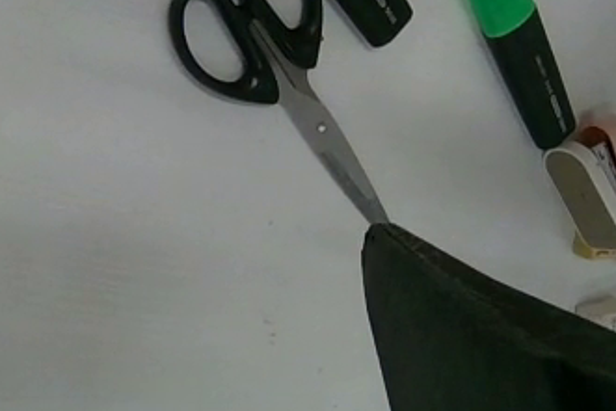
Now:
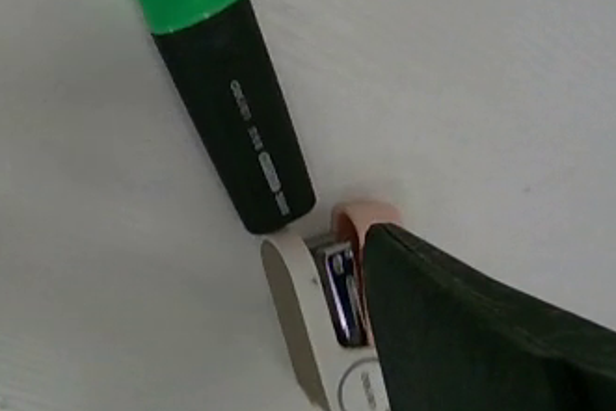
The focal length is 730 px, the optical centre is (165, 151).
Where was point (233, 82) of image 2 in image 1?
[536, 56]
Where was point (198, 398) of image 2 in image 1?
[519, 273]
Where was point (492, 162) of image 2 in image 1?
out of view
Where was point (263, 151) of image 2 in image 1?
[552, 94]
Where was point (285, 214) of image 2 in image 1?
[564, 132]
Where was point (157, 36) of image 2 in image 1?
[489, 38]
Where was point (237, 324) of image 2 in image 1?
[536, 215]
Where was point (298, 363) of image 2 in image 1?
[586, 225]
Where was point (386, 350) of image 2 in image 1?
on the gripper
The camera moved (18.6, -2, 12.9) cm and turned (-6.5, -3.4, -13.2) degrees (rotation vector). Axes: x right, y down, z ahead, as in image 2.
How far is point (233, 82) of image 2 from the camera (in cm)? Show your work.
Match in image 1: (536, 56)
Lens distortion: small
Without the rotation = (536, 56) rotated by (6.5, 3.4, 13.2) degrees = (621, 64)
Parallax in x = 621 - 233 = 388 px
Pixels from centre = 621 - 165 = 456 px
Depth = (focal length × move right - pixels from centre × move ahead) / parallax = (730 × 18.6 - 456 × 12.9) / 388 = (13578 - 5882.4) / 388 = 7695.6 / 388 = 19.8 cm
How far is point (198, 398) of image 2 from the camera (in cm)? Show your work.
Match in image 1: (519, 273)
Lens distortion: small
Without the rotation = (519, 273) rotated by (6.5, 3.4, 13.2) degrees = (538, 275)
Parallax in x = 538 - 198 = 340 px
Pixels from centre = 538 - 165 = 373 px
Depth = (focal length × move right - pixels from centre × move ahead) / parallax = (730 × 18.6 - 373 × 12.9) / 340 = (13578 - 4811.7) / 340 = 8766.3 / 340 = 25.8 cm
